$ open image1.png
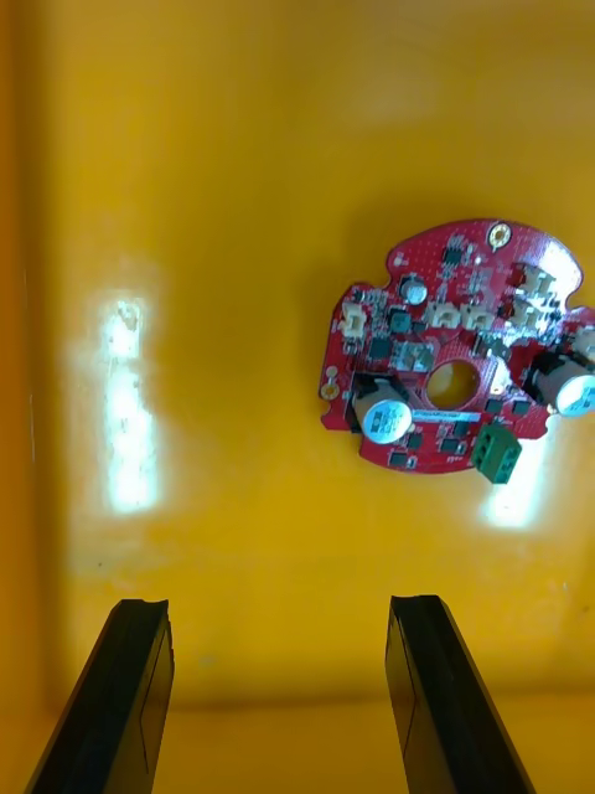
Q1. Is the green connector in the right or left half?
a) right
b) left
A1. a) right

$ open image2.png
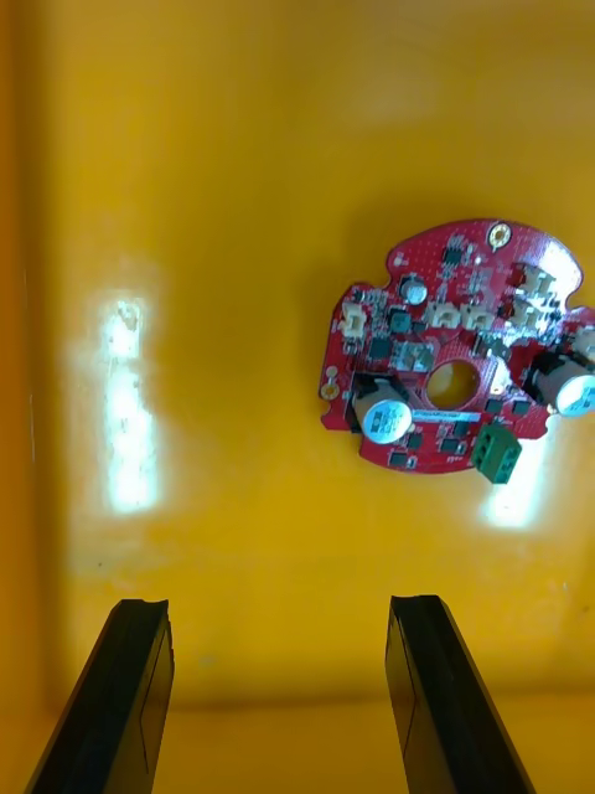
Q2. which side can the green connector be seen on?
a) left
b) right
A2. b) right

